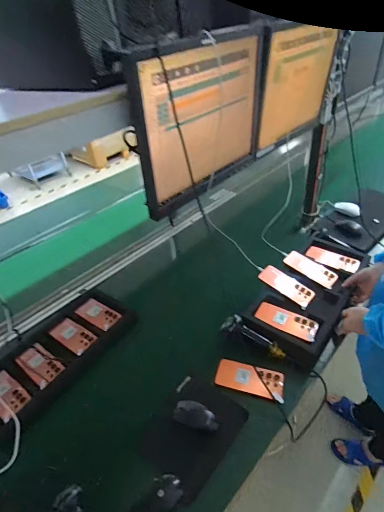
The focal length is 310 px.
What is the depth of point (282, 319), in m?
0.907
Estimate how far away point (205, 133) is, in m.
0.656
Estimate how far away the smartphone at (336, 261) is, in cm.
111.1
